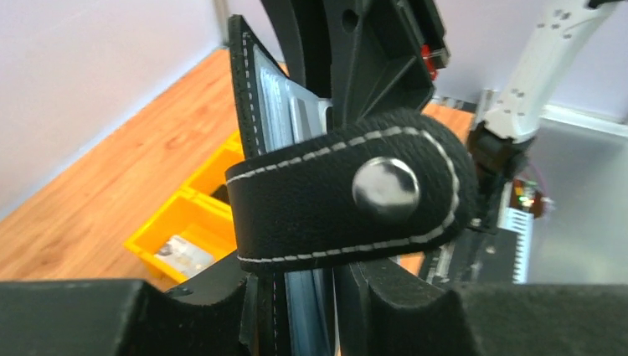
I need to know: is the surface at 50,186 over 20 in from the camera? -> Yes.
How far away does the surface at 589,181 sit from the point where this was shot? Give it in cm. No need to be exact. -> 67 cm.
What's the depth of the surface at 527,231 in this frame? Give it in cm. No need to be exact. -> 60 cm.
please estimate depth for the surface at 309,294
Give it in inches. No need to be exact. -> 4 in.
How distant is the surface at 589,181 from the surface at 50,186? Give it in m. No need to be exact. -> 1.03 m.
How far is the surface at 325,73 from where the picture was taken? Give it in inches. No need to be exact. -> 7 in.
